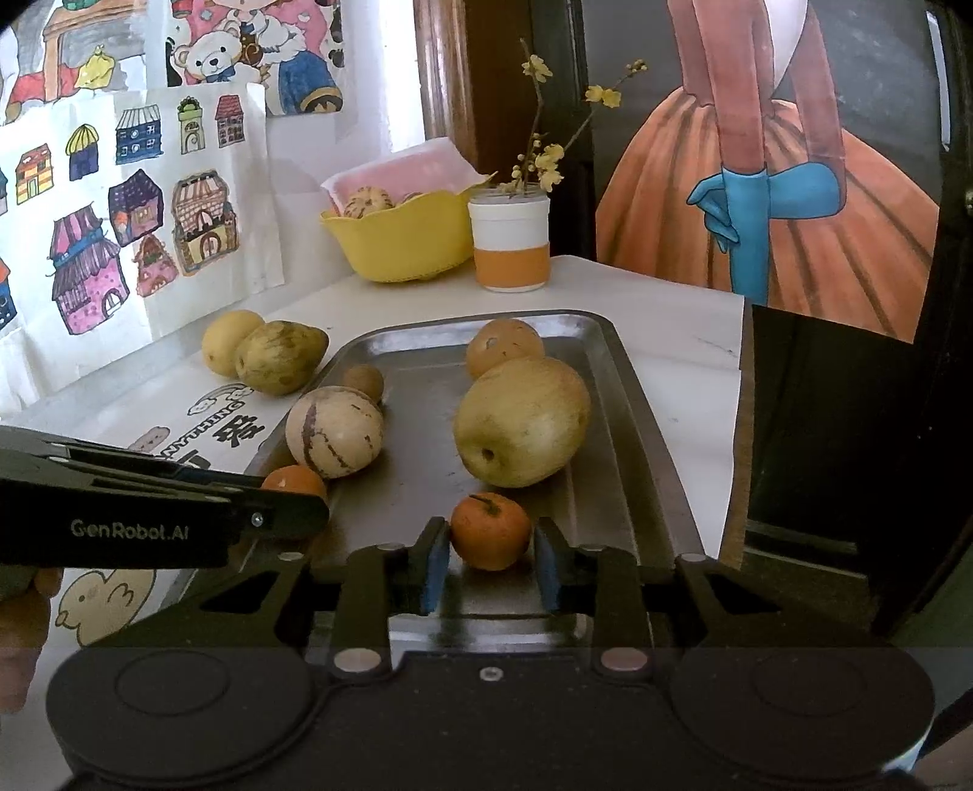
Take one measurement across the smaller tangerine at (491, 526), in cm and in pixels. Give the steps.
Real span: about 2.6 cm
Opposite edges: (491, 492), (491, 571)
Apparent span = 571 - 492 = 79 px
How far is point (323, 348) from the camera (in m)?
0.31
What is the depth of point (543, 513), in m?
0.18
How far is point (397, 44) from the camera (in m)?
0.47
